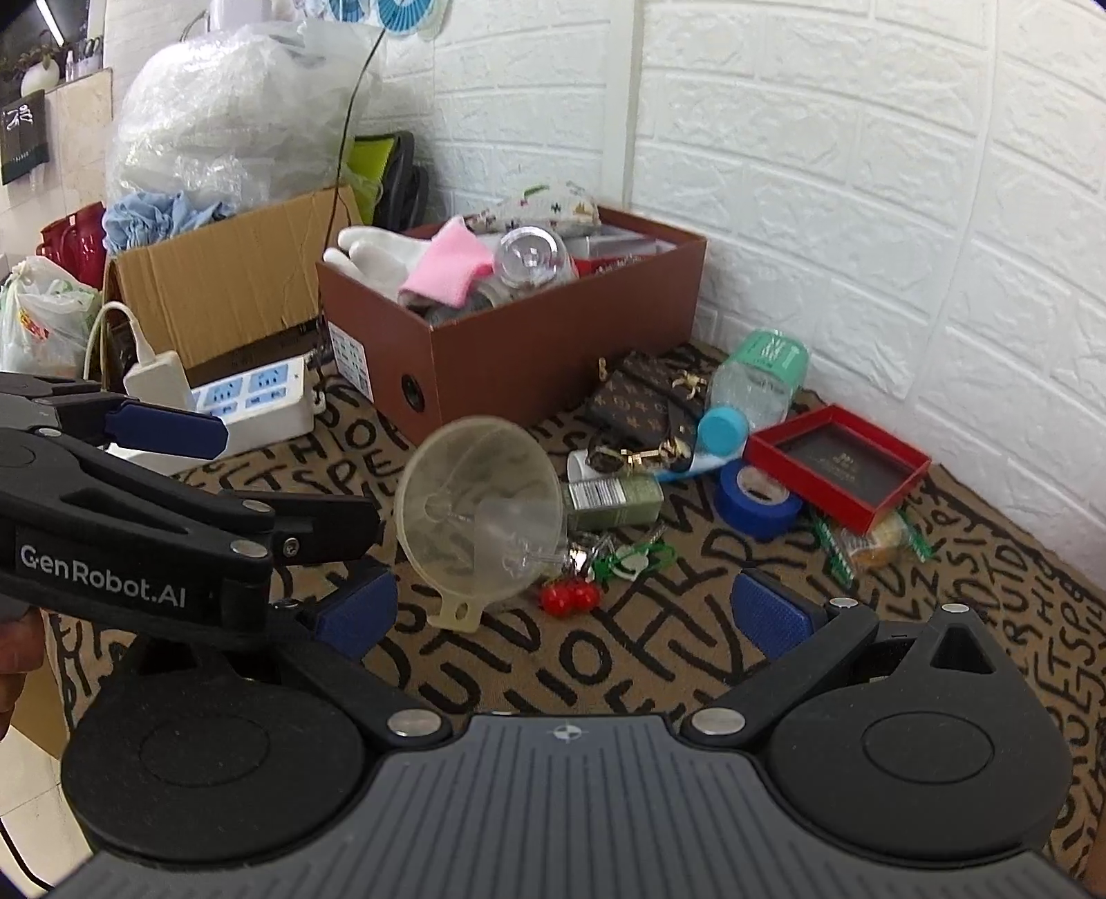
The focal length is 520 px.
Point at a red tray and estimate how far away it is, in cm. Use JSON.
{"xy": [840, 462], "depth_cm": 34.0}
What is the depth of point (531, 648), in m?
0.24
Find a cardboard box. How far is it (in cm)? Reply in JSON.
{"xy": [222, 297], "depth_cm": 48.3}
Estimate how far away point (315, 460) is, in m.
0.35
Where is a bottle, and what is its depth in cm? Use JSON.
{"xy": [757, 386], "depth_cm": 33.9}
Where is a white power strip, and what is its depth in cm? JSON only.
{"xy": [256, 400], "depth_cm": 33.6}
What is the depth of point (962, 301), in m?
0.30
